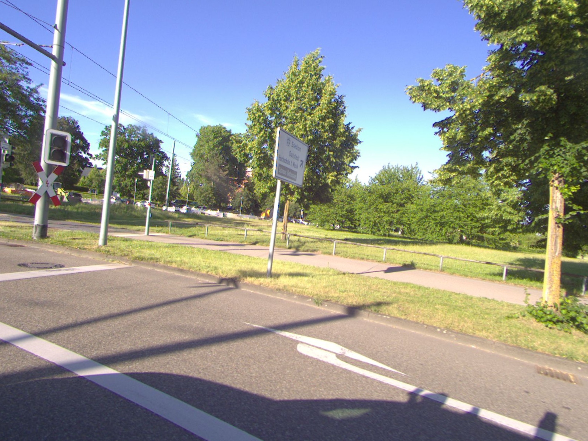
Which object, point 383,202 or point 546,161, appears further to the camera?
point 383,202

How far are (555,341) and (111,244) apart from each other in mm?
11637

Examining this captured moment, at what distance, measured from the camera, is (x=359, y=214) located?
50.8m

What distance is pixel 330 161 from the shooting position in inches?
722

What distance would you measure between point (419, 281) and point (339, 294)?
15.5ft

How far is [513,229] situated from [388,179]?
33820mm

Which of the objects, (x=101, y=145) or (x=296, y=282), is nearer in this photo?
(x=296, y=282)

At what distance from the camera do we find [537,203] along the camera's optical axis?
42.2 feet

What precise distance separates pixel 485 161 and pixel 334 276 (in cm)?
489

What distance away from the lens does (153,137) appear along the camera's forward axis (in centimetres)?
7715

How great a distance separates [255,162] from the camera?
18.4m

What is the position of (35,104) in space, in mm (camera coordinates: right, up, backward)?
(-22744, 9834, -32920)

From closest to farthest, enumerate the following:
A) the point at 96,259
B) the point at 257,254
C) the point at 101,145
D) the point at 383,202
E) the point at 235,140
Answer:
the point at 96,259
the point at 257,254
the point at 235,140
the point at 383,202
the point at 101,145

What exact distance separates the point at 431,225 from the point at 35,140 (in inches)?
1541

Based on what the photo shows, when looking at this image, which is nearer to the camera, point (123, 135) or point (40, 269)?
point (40, 269)

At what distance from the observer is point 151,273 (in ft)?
26.8

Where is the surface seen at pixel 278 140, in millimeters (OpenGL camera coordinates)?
(-341, 1679, -7995)

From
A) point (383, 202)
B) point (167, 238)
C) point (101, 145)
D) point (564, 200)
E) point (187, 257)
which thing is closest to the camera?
point (564, 200)

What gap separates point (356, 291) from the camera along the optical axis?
8.58m

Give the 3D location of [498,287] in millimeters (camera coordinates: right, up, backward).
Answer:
(6896, -2161, -11927)

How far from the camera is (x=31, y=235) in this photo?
11.8 metres

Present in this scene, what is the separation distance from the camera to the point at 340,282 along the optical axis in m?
9.57

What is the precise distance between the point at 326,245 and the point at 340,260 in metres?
5.82
